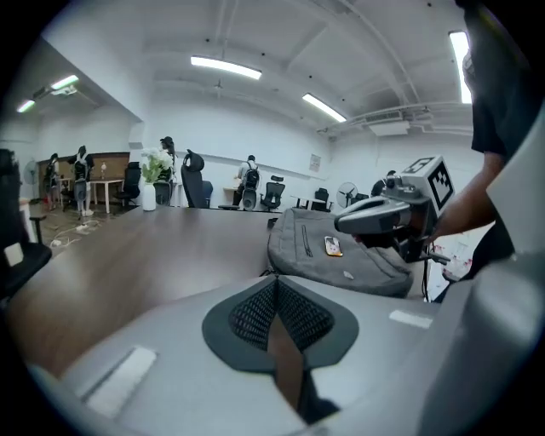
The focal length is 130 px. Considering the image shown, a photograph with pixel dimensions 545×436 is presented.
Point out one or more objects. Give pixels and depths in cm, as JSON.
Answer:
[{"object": "backpack", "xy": [333, 251], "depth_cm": 30.8}]

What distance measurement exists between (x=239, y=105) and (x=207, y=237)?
382.0 cm

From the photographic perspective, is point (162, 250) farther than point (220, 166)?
No

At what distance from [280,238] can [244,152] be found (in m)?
3.412

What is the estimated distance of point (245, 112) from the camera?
9.258ft

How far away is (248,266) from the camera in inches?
10.12

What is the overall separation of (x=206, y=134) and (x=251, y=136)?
3.794 ft

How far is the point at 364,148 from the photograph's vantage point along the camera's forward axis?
3229 mm

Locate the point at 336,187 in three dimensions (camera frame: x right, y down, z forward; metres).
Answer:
(2.149, -0.938, 4.127)

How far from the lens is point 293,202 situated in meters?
4.265

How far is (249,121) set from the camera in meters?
2.934

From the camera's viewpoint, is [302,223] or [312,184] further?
[312,184]

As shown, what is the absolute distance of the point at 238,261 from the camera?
10.56 inches

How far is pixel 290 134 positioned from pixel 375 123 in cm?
233.3

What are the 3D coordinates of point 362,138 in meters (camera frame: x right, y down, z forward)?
(2.773, -2.420, 3.236)

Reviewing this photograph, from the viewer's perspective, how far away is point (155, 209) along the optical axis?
485 millimetres

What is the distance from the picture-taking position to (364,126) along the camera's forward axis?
9.516 feet

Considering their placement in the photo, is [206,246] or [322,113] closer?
[206,246]
